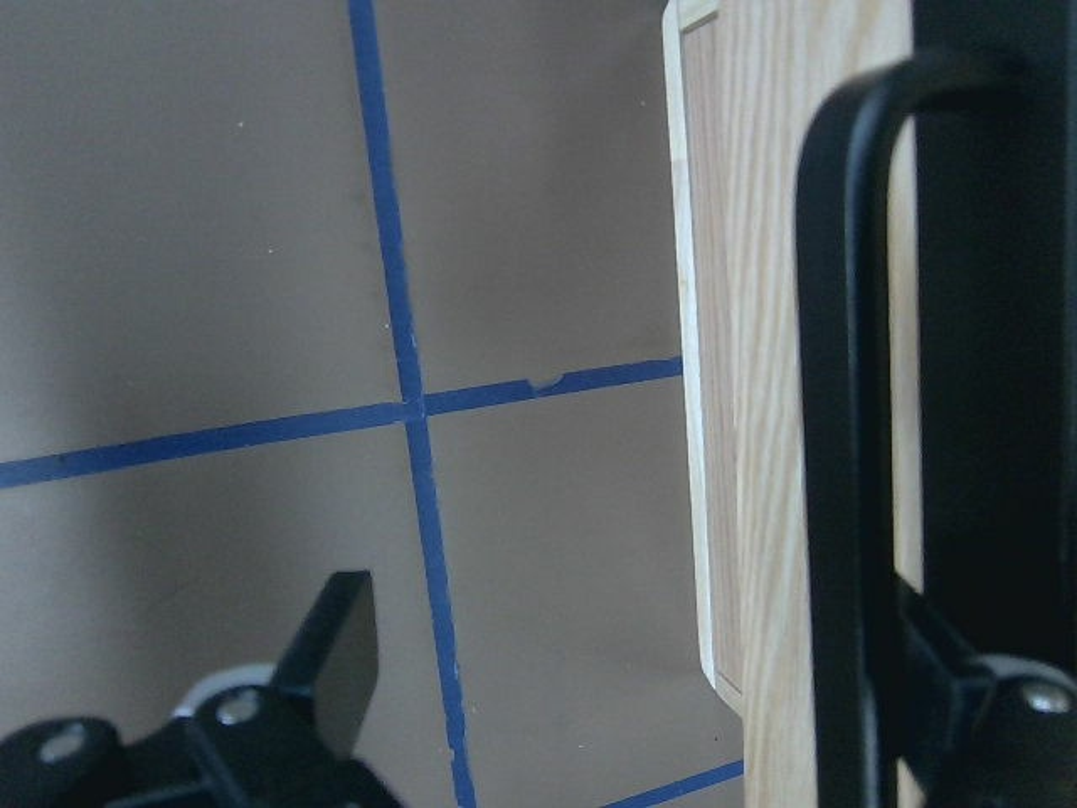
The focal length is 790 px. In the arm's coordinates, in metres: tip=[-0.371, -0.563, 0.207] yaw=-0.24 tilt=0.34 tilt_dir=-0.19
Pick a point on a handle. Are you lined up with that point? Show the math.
Handle: pixel (854, 130)
Where the gripper would land: (437, 414)
Error right in the image ≈ 0.020 m
Error up in the image ≈ 0.084 m
Image right, in the arm's axes = (cos(yaw), sin(yaw)) = (cos(-0.24), sin(-0.24)) = (0.971, -0.238)
Image up, in the arm's axes = (-sin(yaw), cos(yaw)) = (0.238, 0.971)
Move = error right · image right + error up · image up = 0.020 · (0.971, -0.238) + 0.084 · (0.238, 0.971) = (0.039, 0.077) m
Target = tip + move = (-0.371, -0.563) + (0.039, 0.077) = (-0.332, -0.486) m
Length of the move = √(0.039² + 0.077²) = 0.086 m
Lined up (within 0.02 m)? 0.086 ≥ 0.02, so no
